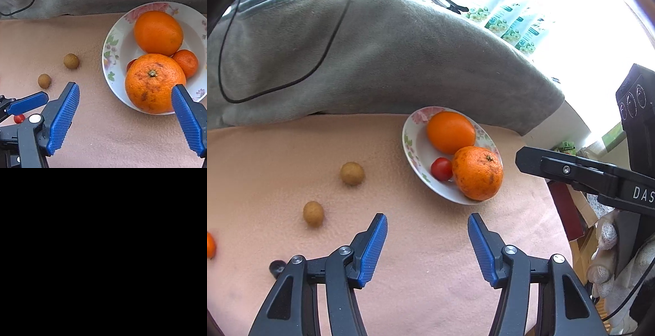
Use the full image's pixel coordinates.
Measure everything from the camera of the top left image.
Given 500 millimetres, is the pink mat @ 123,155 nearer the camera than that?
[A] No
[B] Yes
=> B
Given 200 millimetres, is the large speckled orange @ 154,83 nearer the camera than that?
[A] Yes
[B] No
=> A
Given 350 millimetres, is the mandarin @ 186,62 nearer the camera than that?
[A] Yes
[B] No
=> A
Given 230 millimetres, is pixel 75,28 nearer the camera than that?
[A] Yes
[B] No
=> B
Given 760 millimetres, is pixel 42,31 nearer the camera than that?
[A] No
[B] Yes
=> B
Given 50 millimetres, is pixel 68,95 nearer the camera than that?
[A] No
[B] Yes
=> A
